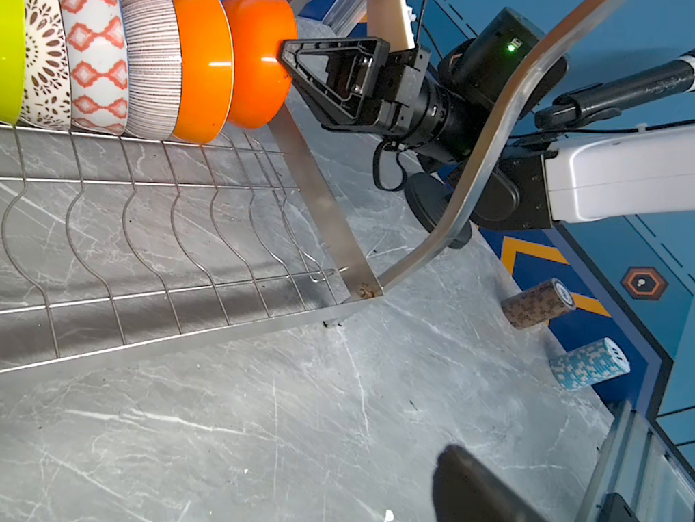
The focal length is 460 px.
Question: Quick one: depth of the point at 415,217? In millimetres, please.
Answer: 672 mm

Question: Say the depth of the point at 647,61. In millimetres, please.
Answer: 714 mm

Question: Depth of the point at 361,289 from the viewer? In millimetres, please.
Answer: 403 mm

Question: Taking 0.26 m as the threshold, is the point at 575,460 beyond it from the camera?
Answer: yes

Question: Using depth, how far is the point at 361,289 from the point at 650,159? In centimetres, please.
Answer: 21.9 cm

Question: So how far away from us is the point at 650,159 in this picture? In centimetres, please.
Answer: 39.6 cm

